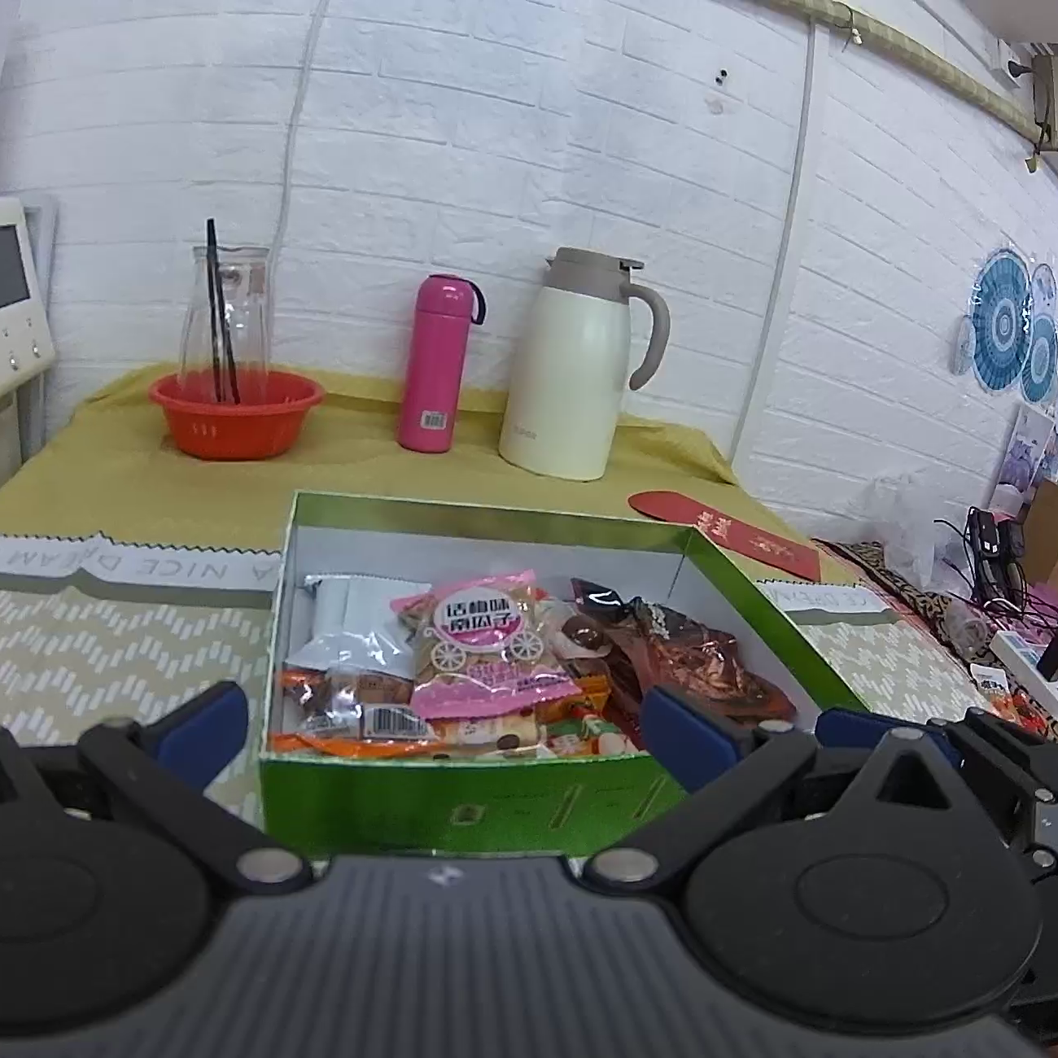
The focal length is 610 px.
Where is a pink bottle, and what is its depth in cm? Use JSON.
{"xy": [438, 347], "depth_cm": 63.8}
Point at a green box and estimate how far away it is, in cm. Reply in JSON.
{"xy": [574, 806], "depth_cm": 21.1}
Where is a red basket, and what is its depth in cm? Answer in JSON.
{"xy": [207, 431], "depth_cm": 53.6}
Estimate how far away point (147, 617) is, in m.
0.331
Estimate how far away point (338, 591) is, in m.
0.341
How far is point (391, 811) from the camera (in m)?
0.196
